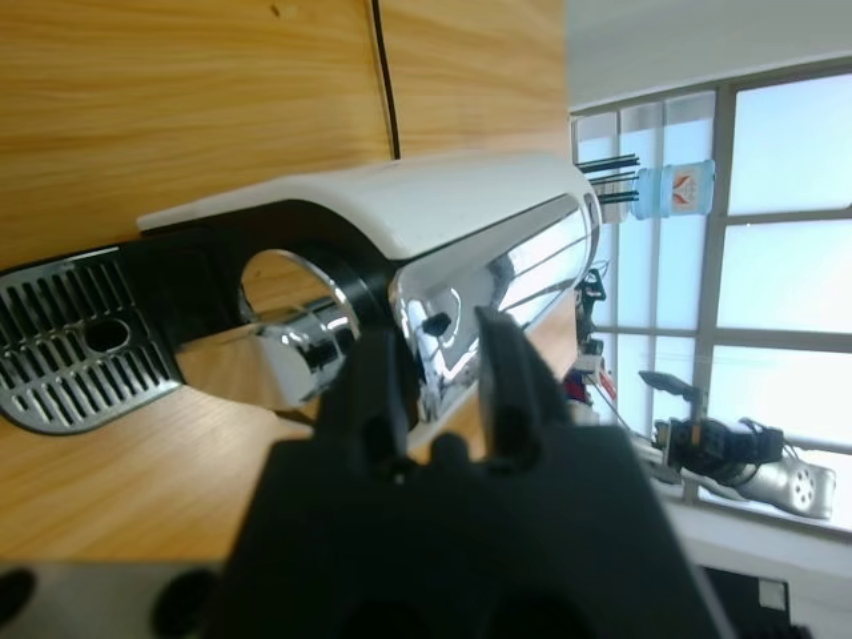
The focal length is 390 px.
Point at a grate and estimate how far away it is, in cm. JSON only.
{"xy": [84, 360], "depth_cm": 19.7}
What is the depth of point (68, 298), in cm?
19.0
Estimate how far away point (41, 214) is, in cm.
19.6
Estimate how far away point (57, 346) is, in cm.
18.8
